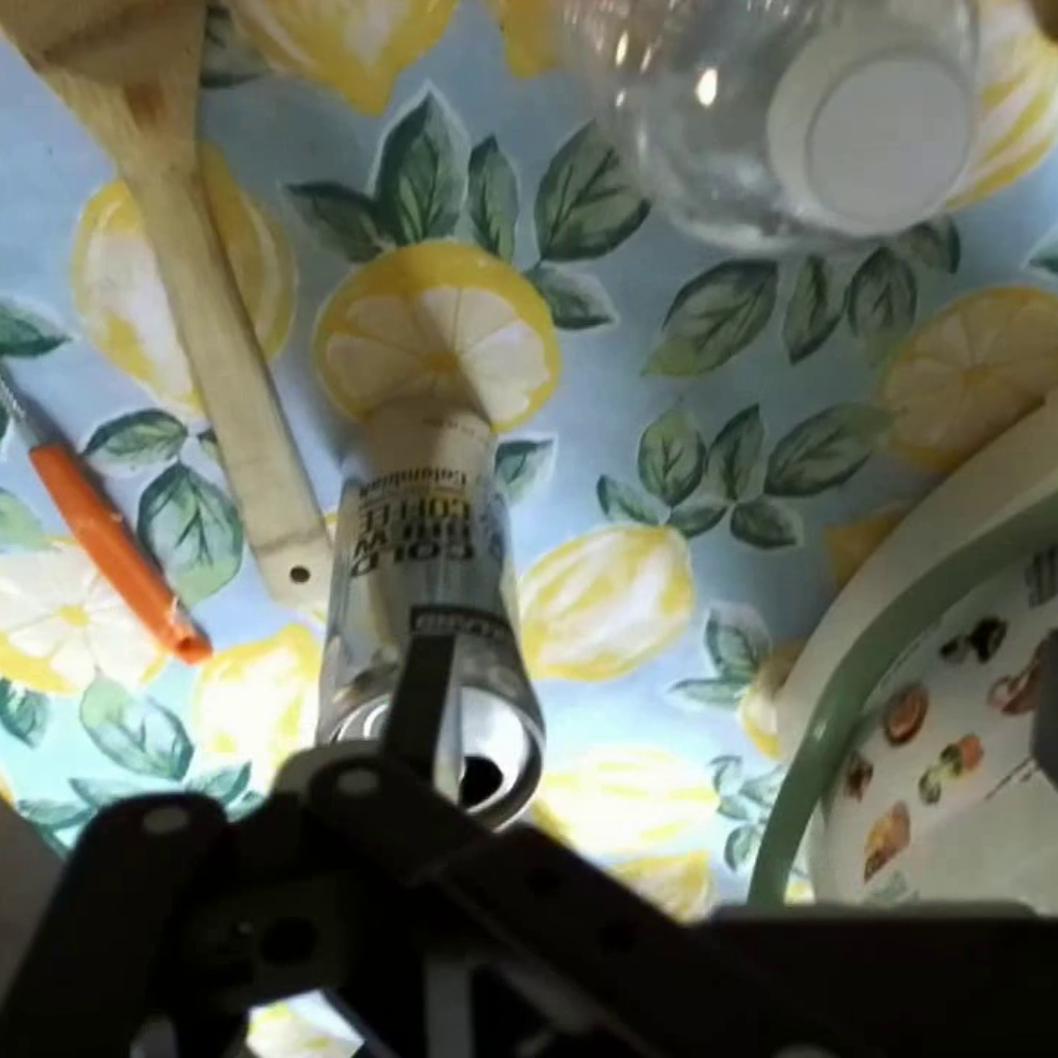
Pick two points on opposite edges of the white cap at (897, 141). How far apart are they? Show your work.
Real span: about 2.9 cm
Edge pixels: (780, 82), (961, 173)
Span in pixels = sqrt((961 - 780)^2 + (173 - 82)^2) = 203 px
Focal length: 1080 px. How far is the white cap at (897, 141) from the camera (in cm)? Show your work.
Depth = focal length * real span / span in pixels = 1080 * 2.9 / 203 = 15.4 cm
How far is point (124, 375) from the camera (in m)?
0.357
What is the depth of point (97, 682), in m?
0.427
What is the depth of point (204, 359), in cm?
34.9
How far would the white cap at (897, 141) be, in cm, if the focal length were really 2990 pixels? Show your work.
Depth = focal length * real span / span in pixels = 2990 * 2.9 / 203 = 42.7 cm
